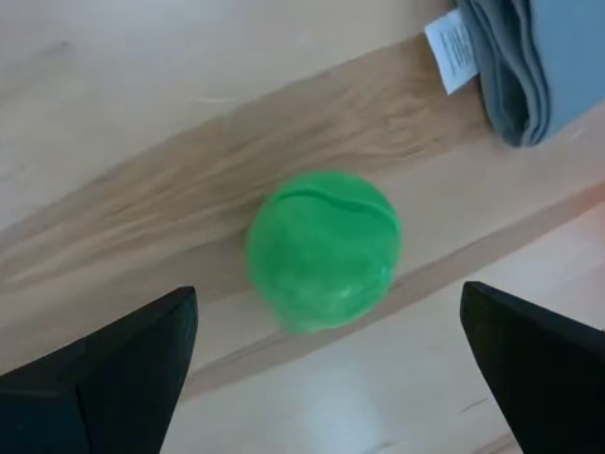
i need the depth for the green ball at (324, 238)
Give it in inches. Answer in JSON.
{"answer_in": 4.6}
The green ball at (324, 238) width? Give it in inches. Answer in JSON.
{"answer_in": 1.9}
